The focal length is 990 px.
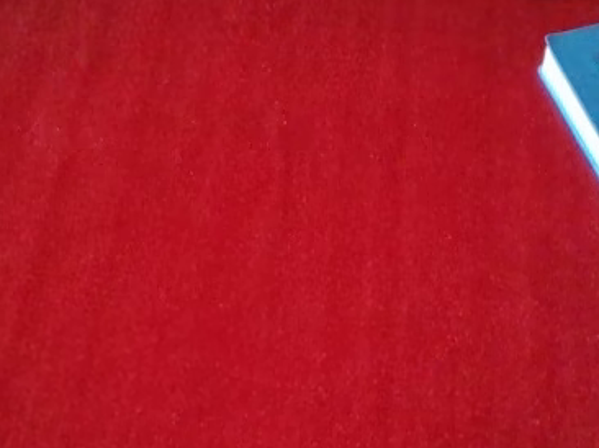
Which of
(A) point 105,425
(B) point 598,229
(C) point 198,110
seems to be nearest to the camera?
(A) point 105,425

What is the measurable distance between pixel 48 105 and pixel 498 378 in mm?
232

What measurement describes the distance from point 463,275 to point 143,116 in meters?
0.16

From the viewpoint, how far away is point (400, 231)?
1.345 feet

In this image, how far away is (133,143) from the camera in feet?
1.44

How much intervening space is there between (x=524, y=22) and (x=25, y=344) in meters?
0.27

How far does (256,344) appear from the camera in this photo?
0.38 metres

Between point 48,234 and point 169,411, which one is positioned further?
point 48,234

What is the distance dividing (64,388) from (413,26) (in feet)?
0.76

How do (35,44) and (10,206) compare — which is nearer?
(10,206)

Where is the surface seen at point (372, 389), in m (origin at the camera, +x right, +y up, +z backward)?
(0.027, -0.062, -0.372)

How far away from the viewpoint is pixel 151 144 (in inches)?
17.23

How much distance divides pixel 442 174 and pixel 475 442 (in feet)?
0.39

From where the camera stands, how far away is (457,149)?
0.43 metres

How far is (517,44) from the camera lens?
1.519 ft

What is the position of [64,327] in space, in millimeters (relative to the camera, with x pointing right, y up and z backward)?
(-93, -41, -389)

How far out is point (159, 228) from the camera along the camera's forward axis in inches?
16.29

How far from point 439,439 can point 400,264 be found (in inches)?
2.95

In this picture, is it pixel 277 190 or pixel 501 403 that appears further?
pixel 277 190

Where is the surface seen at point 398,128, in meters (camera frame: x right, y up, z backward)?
(0.043, 0.042, -0.439)

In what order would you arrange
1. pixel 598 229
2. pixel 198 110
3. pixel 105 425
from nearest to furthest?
1. pixel 105 425
2. pixel 598 229
3. pixel 198 110

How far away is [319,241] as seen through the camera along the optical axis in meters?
0.41

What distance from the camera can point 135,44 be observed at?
1.540ft
